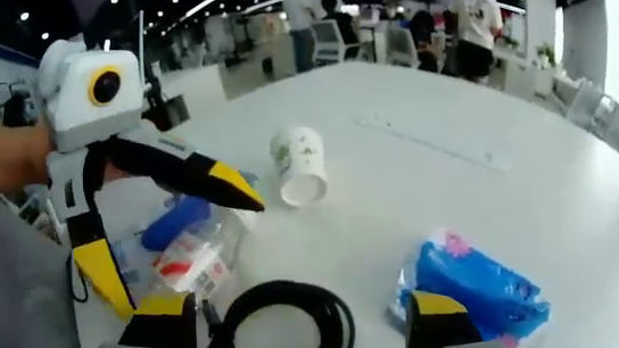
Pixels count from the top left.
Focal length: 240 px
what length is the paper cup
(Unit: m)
Somewhere around 0.098 metres.
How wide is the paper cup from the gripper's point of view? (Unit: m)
0.053 metres or so.
